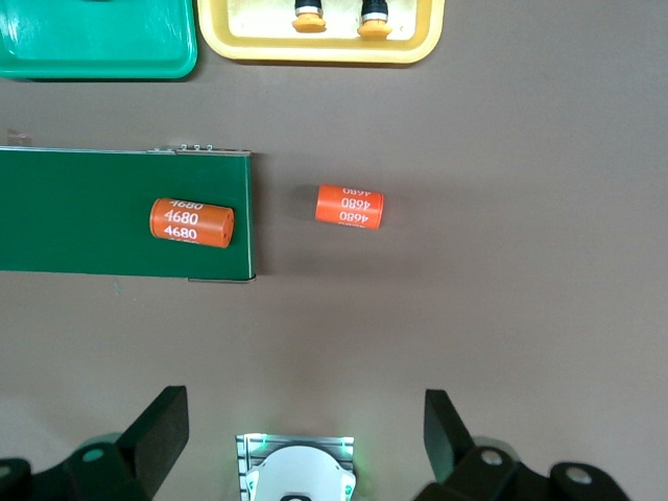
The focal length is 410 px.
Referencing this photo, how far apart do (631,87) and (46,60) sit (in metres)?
0.698

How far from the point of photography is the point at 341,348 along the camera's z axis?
2.007 ft

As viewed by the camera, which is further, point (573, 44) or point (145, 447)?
point (573, 44)

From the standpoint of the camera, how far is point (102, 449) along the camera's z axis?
111 millimetres

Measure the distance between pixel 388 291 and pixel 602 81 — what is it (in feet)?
1.214

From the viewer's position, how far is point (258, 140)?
507 millimetres

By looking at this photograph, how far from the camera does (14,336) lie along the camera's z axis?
2.015 ft

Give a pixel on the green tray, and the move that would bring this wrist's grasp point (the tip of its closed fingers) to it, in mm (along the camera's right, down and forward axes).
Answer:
(94, 52), offset (-275, -295, 308)

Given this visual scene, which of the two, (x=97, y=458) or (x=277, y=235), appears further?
(x=277, y=235)

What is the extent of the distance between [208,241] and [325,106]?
8.44 inches

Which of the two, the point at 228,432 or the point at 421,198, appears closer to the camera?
the point at 421,198

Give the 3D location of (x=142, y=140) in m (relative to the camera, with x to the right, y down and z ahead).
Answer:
(-0.246, -0.142, 0.509)

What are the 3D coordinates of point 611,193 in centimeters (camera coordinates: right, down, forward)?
(35.9, -7.7, 52.4)

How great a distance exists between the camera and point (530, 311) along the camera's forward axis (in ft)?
1.922

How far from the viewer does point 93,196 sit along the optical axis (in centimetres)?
46.2

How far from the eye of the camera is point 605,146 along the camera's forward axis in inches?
19.81

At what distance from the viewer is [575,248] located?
551 mm

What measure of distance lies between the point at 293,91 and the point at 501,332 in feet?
1.464
